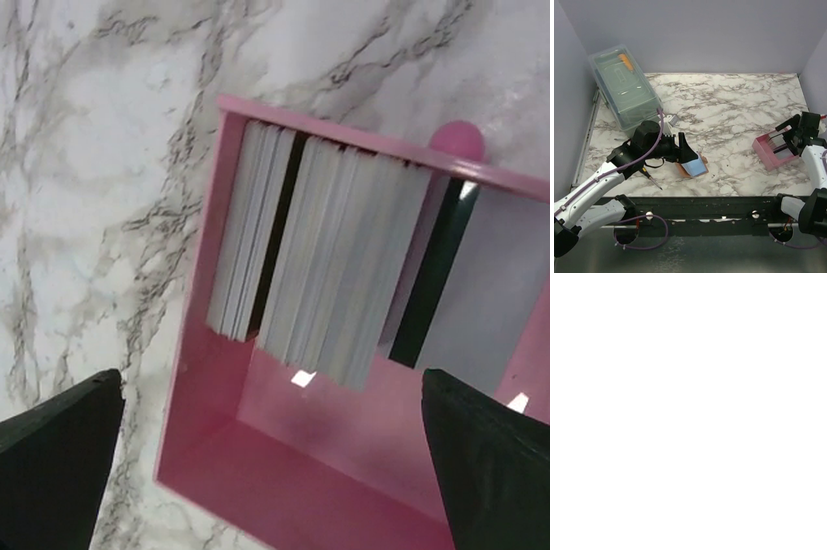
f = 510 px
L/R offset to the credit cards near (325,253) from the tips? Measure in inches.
Right: 0.7 in.
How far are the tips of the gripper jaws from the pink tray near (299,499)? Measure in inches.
Approx. 4.4 in.
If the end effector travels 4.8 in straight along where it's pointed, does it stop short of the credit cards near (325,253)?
No.
